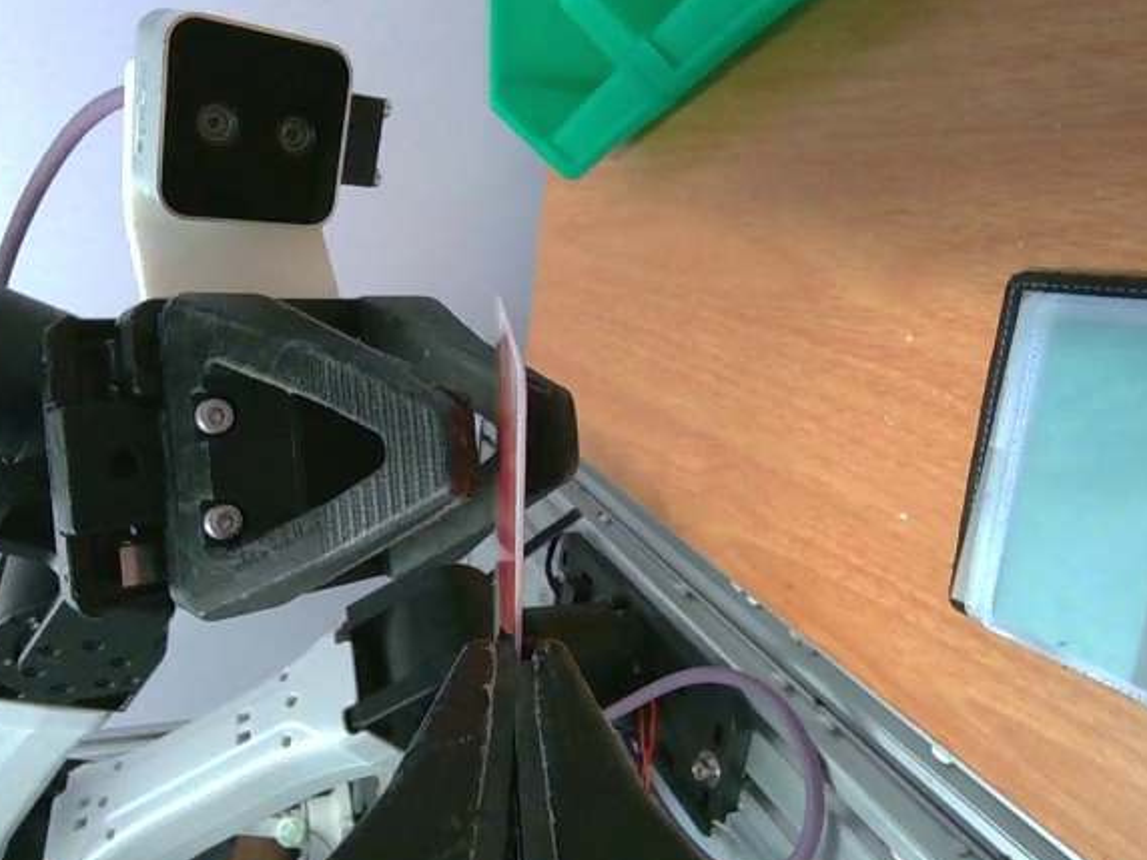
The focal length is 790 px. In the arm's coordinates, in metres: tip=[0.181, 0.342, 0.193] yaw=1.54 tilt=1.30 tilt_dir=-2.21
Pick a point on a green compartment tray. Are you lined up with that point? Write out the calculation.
Green compartment tray: at (616, 19)
Where the gripper would land if lowered vertically: right of the image
Error right in the image ≈ -0.188 m
Error up in the image ≈ 0.231 m
Image right, in the arm's axes = (cos(yaw), sin(yaw)) = (cos(1.54), sin(1.54)) = (0.031, 1.000)
Image up, in the arm's axes = (-sin(yaw), cos(yaw)) = (-1.000, 0.031)
Move = error right × image right + error up × image up = -0.188 × (0.031, 1.000) + 0.231 × (-1.000, 0.031) = (-0.237, -0.181) m
Goal = tip + move = (0.181, 0.342) + (-0.237, -0.181) = (-0.056, 0.161) m
Length of the move = √((-0.237)² + (-0.181)²) = 0.298 m
Lined up (within 0.02 m)? 0.298 ≥ 0.02, so no
